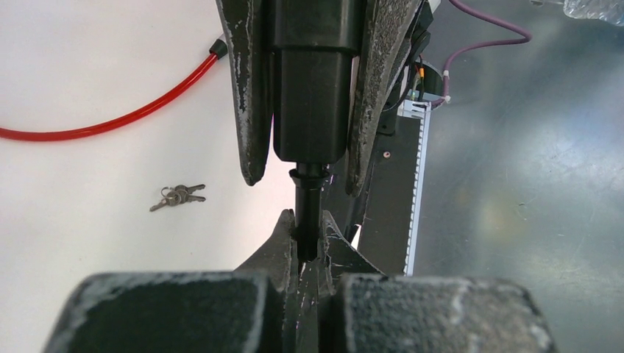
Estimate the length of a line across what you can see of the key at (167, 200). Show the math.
Real size ≈ 4.1 cm
Edge pixels: (149, 210), (180, 194)
Size in the image = √((180 − 149)² + (210 − 194)²) = 35 px
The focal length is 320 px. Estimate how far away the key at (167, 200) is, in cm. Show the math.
Depth = focal length × real size ÷ size in the image = 320 × 4.1 ÷ 35 = 37.5 cm
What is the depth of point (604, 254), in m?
0.393
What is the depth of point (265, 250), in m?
0.094
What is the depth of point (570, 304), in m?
0.367
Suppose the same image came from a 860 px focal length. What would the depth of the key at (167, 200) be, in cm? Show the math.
Depth = focal length × real size ÷ size in the image = 860 × 4.1 ÷ 35 = 100.7 cm
